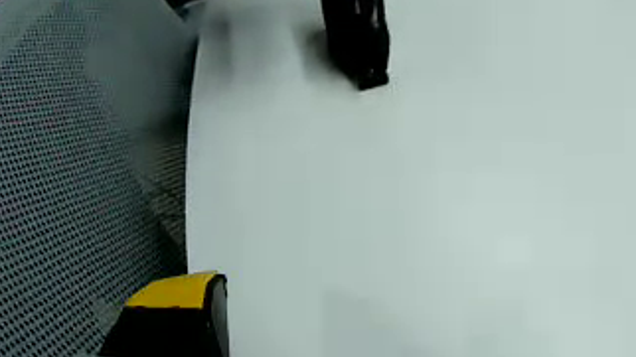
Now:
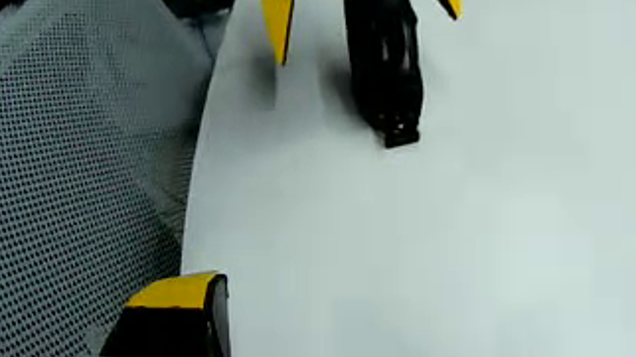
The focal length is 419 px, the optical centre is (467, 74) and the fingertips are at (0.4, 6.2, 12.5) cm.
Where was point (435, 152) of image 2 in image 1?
[404, 100]
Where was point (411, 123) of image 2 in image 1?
[381, 68]
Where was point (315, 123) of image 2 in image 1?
[291, 73]
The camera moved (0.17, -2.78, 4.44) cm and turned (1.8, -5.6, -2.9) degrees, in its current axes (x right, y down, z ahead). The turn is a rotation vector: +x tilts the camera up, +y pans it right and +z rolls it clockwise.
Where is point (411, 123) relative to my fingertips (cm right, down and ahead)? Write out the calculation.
Same point in image 1: (381, 68)
Lens distortion: small
With the camera's turn undone = (381, 68) rotated by (-1.8, 5.6, 2.9) degrees = (423, 78)
Shift in y = 78 − 123 = -45 px
Pixels from centre = 78 − 74 = 4 px
Depth = (focal length × move down − pixels from centre × move ahead) ÷ shift = (419 × (-2.78) − 4 × 4.44) ÷ (-45) = (-1164.82 − 17.76) ÷ (-45) = -1182.58 ÷ (-45) = 26.3 cm
Right of the camera = (x − centre x) × depth ÷ focal length = (411 − 467) × 26.3 ÷ 419 = -3.5 cm
Down from the camera = (y − centre y) × depth ÷ focal length = (123 − 74) × 26.3 ÷ 419 = 3.1 cm
Offset = (right, down, depth) − fingertips = (-3.5, 3.1, 26.3) − (0.4, 6.2, 12.5) = (-3.9, -3.1, 13.8) cm
Between the fingers? no
